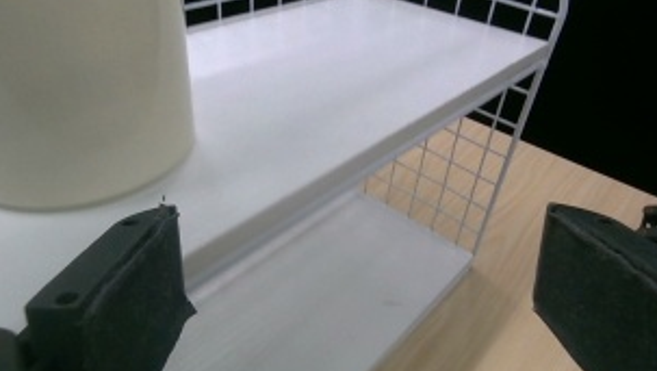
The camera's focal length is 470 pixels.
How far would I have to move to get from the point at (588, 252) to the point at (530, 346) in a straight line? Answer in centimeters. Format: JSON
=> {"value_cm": 31.2}
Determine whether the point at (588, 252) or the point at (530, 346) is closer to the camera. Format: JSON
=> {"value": "point at (588, 252)"}
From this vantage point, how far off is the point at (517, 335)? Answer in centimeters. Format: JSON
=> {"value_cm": 36.2}
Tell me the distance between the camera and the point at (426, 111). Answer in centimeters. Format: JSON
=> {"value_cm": 20.4}
